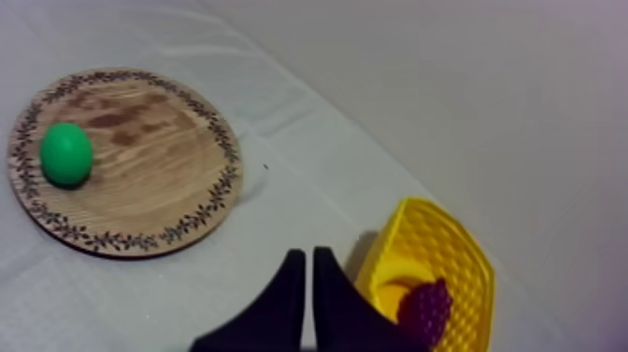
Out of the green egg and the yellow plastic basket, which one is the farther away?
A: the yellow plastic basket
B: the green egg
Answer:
A
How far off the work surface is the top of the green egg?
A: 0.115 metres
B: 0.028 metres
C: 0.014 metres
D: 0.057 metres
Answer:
D
